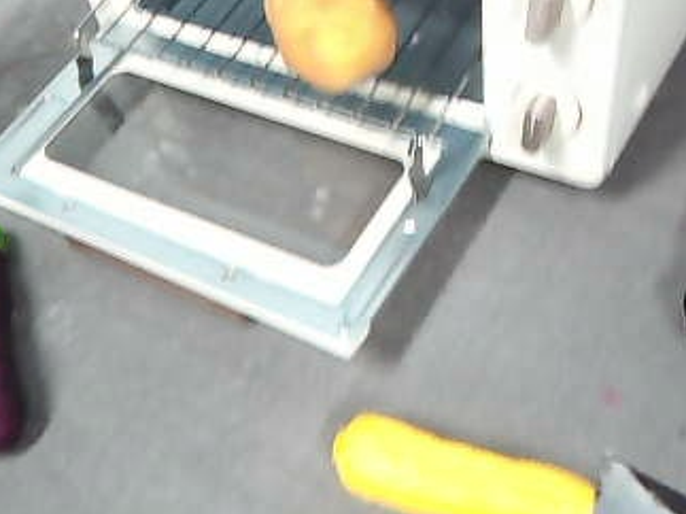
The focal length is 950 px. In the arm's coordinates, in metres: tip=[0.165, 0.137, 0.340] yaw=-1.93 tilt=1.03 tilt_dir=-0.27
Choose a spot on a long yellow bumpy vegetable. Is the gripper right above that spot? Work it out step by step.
Long yellow bumpy vegetable: pixel (464, 485)
Where the gripper would land: below the image
Gap right in the image: about 0.052 m
Gap up in the image: about 0.136 m
Image right, in the arm's axes = (cos(yaw), sin(yaw)) = (cos(-1.93), sin(-1.93)) = (-0.352, -0.936)
Image up, in the arm's axes = (-sin(yaw), cos(yaw)) = (0.936, -0.352)
Move = gap right * image right + gap up * image up = 0.052 * (-0.352, -0.936) + 0.136 * (0.936, -0.352) = (0.109, -0.097) m
New position = tip + move = (0.165, 0.137) + (0.109, -0.097) = (0.274, 0.040) m
Distance to move = sqrt(0.109^2 + (-0.097)^2) = 0.146 m
Lined up (within 0.02 m)? 0.146 >= 0.02, so no
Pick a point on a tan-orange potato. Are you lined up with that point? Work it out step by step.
Tan-orange potato: pixel (332, 20)
Where the gripper would land: below the image
Gap right in the image: about 0.006 m
Gap up in the image: about 0.344 m
Image right, in the arm's axes = (cos(yaw), sin(yaw)) = (cos(-1.93), sin(-1.93)) = (-0.352, -0.936)
Image up, in the arm's axes = (-sin(yaw), cos(yaw)) = (0.936, -0.352)
Move = gap right * image right + gap up * image up = 0.006 * (-0.352, -0.936) + 0.344 * (0.936, -0.352) = (0.320, -0.127) m
New position = tip + move = (0.165, 0.137) + (0.320, -0.127) = (0.485, 0.010) m
Distance to move = sqrt(0.320^2 + (-0.127)^2) = 0.344 m
Lined up (within 0.02 m)? 0.344 >= 0.02, so no
